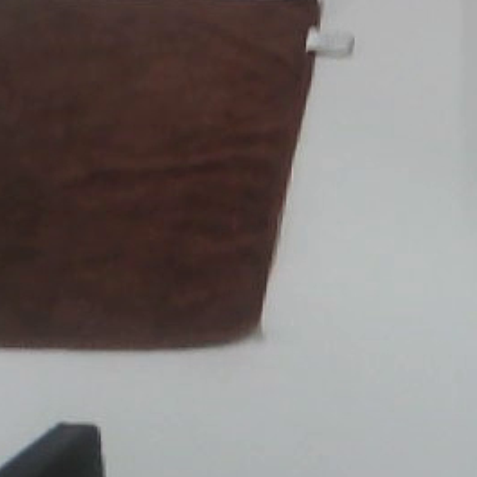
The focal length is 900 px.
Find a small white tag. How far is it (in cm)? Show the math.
Pixel: (332, 44)
Endpoints: (306, 39), (352, 46)
Size in pixels = sqrt((352 - 306)^2 + (46 - 39)^2) = 47 px
Physical size ≈ 3.4 cm
Distance from the camera = focal length * physical size / size in pixels = 900 * 3.4 / 47 = 65.1 cm
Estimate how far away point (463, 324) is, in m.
0.464
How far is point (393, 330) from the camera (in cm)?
46.4
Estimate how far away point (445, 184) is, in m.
0.539
